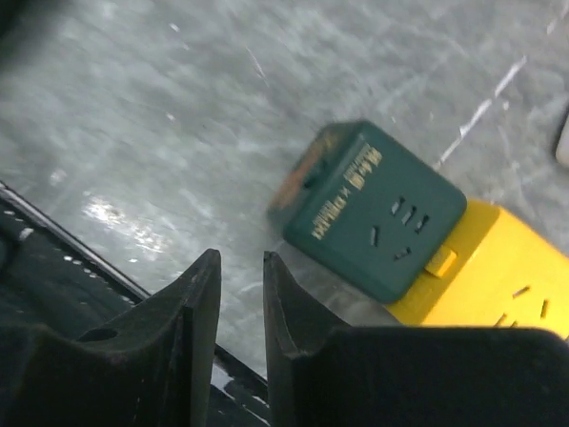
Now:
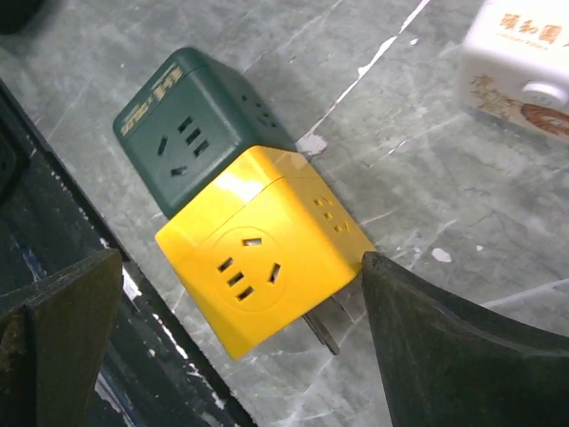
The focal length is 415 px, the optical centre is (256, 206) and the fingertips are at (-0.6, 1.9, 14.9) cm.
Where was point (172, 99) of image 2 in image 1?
[376, 185]
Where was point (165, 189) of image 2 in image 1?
[387, 276]
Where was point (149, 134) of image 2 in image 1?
[353, 228]
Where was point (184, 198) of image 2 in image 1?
[414, 277]
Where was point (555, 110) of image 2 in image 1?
out of view
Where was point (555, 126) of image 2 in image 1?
out of view
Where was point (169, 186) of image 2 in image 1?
[393, 271]
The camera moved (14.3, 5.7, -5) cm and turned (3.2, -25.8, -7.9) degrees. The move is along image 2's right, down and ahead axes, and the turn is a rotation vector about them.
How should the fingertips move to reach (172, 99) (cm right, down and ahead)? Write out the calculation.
Same point in image 1: (376, 185)
Lens distortion: small
Corrected for the turn = (376, 185) rotated by (-3.2, 25.8, 7.9) degrees = (629, 243)
Parallax in x = 629 - 172 = 457 px
Pixels from centre = 629 - 256 = 373 px
Depth = (focal length * move right - pixels from centre * move ahead) / parallax = (415 * 14.3 - 373 * (-5)) / 457 = (5934.5 - (-1865)) / 457 = 7799.5 / 457 = 17.1 cm
Right of the camera = (x - centre x) * depth / focal length = (172 - 256) * 17.1 / 415 = -3.5 cm
Down from the camera = (y - centre y) * depth / focal length = (99 - 206) * 17.1 / 415 = -4.4 cm
From the fingertips = (right, down, depth) - fingertips = (-3.5, -4.4, 17.1) - (-0.6, 1.9, 14.9) = (-2.9, -6.3, 2.2) cm
Would the fingertips close on that exact spot? no
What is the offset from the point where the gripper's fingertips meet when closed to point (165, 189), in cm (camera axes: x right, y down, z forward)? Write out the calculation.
Same point in image 1: (387, 276)
Lens distortion: small
Corrected for the turn = (387, 276) rotated by (-3.2, 25.8, 7.9) degrees = (632, 364)
Parallax in x = 632 - 165 = 467 px
Pixels from centre = 632 - 256 = 376 px
Depth = (focal length * move right - pixels from centre * move ahead) / parallax = (415 * 14.3 - 376 * (-5)) / 467 = (5934.5 - (-1880)) / 467 = 7814.5 / 467 = 16.7 cm
Right of the camera = (x - centre x) * depth / focal length = (165 - 256) * 16.7 / 415 = -3.7 cm
Down from the camera = (y - centre y) * depth / focal length = (189 - 206) * 16.7 / 415 = -0.7 cm
From the fingertips = (right, down, depth) - fingertips = (-3.7, -0.7, 16.7) - (-0.6, 1.9, 14.9) = (-3.1, -2.6, 1.8) cm
Would the fingertips close on that exact spot? no
